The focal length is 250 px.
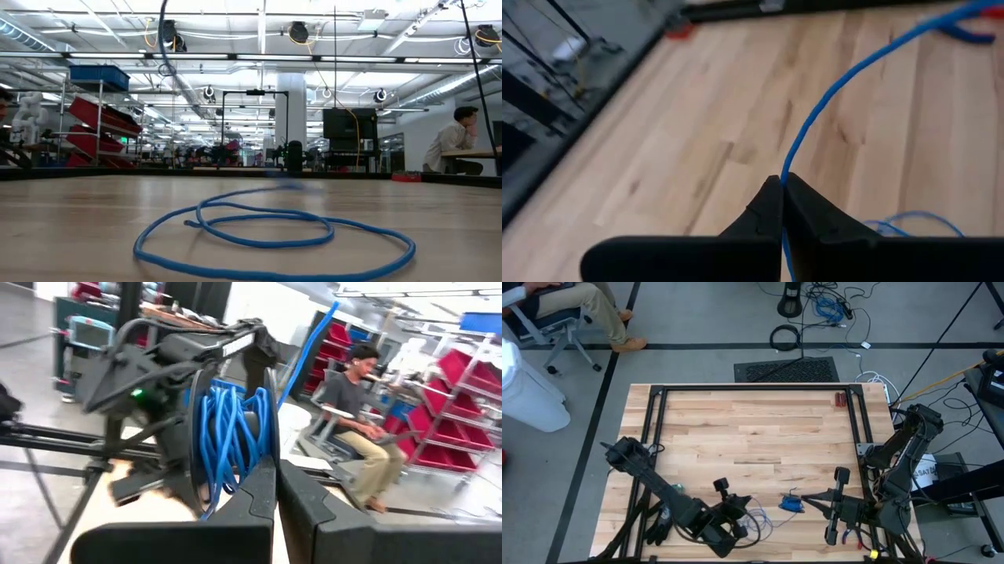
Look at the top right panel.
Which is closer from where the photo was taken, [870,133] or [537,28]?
[870,133]

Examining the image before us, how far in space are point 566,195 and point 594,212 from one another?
0.092 m

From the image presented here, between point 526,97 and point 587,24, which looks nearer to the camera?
point 526,97

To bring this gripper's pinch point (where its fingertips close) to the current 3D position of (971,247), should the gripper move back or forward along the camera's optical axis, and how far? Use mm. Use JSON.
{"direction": "back", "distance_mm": 75}

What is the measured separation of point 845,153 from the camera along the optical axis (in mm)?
311

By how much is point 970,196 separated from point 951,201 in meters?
0.017

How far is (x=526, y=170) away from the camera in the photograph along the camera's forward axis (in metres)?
1.913

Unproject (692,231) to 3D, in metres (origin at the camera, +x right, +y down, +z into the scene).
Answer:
(-0.077, 0.110, 0.317)

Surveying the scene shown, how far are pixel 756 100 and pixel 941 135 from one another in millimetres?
253

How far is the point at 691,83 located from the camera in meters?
0.496

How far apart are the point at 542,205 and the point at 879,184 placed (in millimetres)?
545

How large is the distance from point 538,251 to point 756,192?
359 mm

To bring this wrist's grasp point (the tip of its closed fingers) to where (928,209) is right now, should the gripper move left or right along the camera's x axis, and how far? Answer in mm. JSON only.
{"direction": "right", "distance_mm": 162}

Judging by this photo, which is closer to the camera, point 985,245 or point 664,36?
point 985,245

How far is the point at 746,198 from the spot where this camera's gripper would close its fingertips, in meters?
0.217

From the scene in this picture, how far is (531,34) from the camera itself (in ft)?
8.929

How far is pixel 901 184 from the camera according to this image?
0.271 meters

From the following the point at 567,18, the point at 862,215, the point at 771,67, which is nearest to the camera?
the point at 862,215

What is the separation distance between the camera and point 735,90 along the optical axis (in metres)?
0.442

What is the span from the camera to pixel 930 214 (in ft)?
0.807

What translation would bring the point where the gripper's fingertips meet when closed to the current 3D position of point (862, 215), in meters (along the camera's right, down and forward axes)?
(0.103, 0.057, 0.156)

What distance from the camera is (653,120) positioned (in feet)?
1.536

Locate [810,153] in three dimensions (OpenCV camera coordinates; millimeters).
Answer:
(72, 13, 327)

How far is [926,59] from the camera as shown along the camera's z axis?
352mm

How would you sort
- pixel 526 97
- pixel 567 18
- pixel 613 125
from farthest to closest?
1. pixel 567 18
2. pixel 526 97
3. pixel 613 125

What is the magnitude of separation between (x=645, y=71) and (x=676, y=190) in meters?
0.350

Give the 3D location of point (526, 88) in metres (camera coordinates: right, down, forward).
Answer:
(-1.345, -0.321, 1.482)
